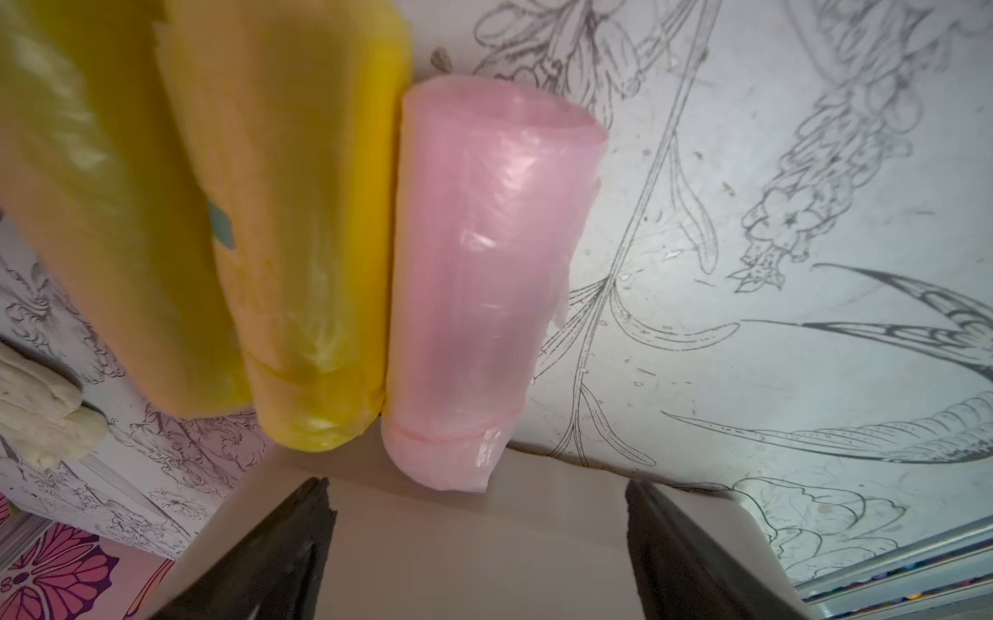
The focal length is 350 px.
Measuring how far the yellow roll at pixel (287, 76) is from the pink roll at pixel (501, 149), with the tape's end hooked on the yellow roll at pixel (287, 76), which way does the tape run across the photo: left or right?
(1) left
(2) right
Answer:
2
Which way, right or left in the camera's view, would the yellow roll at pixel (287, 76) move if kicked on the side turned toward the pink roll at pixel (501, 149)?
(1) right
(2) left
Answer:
2
